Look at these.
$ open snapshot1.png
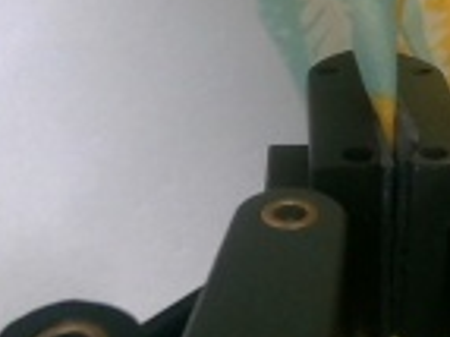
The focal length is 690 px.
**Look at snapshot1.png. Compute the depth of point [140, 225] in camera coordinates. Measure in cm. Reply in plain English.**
Depth: 14.7 cm.

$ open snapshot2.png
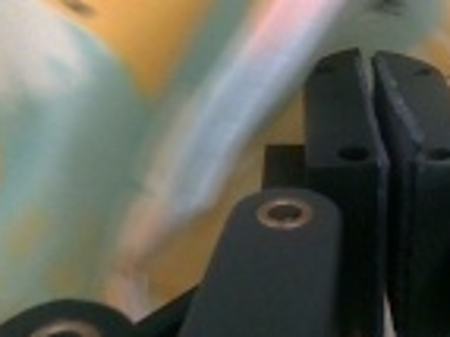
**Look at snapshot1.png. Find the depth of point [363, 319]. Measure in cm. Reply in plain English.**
It's roughly 9.1 cm from the lens.

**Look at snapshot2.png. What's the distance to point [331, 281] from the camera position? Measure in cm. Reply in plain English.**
It's 6.6 cm away.

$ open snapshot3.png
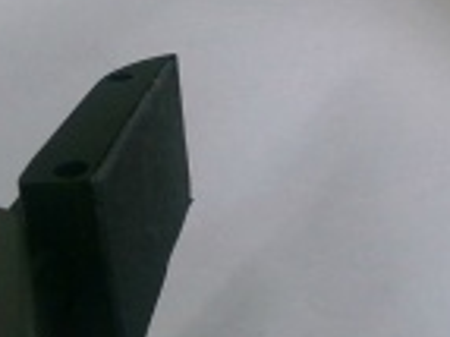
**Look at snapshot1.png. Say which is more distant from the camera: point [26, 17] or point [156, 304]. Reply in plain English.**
That's point [26, 17].

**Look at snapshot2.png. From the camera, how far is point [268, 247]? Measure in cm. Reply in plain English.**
That's 7.1 cm.

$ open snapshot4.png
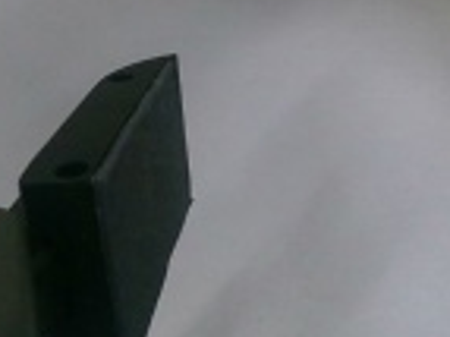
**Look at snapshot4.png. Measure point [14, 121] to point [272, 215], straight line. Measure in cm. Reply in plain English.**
It comes to 6.7 cm.

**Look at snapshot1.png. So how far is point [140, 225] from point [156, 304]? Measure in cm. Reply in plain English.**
Just about 1.7 cm.

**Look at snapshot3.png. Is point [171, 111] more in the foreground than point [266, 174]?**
Yes.

